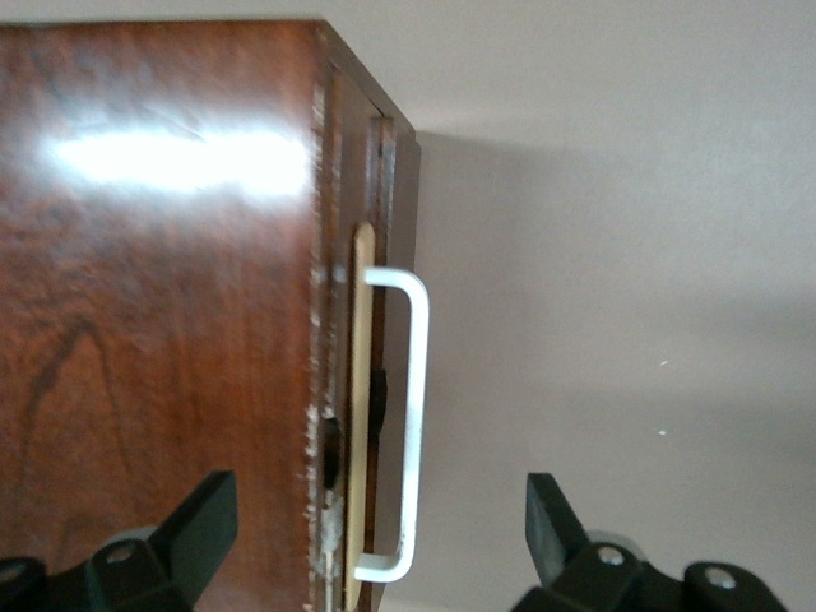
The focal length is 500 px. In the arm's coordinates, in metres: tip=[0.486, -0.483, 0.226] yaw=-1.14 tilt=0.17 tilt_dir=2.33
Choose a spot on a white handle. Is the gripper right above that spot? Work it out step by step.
White handle: pixel (375, 568)
Where the gripper would land: (416, 415)
Gap right in the picture ≈ -0.023 m
Gap up in the picture ≈ -0.084 m
Picture right, in the arm's axes = (cos(yaw), sin(yaw)) = (cos(-1.14), sin(-1.14)) = (0.418, -0.909)
Picture up, in the arm's axes = (-sin(yaw), cos(yaw)) = (0.909, 0.418)
Move = gap right × picture right + gap up × picture up = -0.023 × (0.418, -0.909) + (-0.084) × (0.909, 0.418) = (-0.086, -0.014) m
Goal = tip + move = (0.486, -0.483) + (-0.086, -0.014) = (0.400, -0.497) m
Length of the move = √((-0.086)² + (-0.014)²) = 0.087 m
Lined up (within 0.02 m)? 0.087 ≥ 0.02, so no
